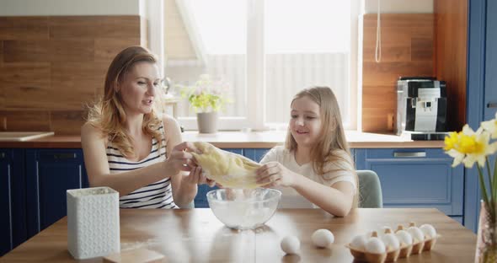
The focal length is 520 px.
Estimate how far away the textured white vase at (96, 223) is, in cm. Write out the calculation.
Edges: (92, 187), (92, 258)
Real size ≈ 16.6 cm
Apparent size = 258 - 187 = 71 px
Depth = focal length × real size / apparent size = 520 × 16.6 / 71 = 121.6 cm
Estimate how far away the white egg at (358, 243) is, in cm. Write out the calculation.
Edges: (363, 234), (358, 249)
Real size ≈ 3.5 cm
Apparent size = √((363 - 358)² + (249 - 234)²) = 16 px
Depth = focal length × real size / apparent size = 520 × 3.5 / 16 = 113.8 cm
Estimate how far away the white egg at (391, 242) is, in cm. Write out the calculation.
Edges: (381, 239), (398, 239)
Real size ≈ 3.7 cm
Apparent size = 398 - 381 = 17 px
Depth = focal length × real size / apparent size = 520 × 3.7 / 17 = 113.2 cm
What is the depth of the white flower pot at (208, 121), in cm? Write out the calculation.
Edges: (207, 111), (207, 133)
Real size ≈ 14.3 cm
Apparent size = 133 - 111 = 22 px
Depth = focal length × real size / apparent size = 520 × 14.3 / 22 = 338.0 cm
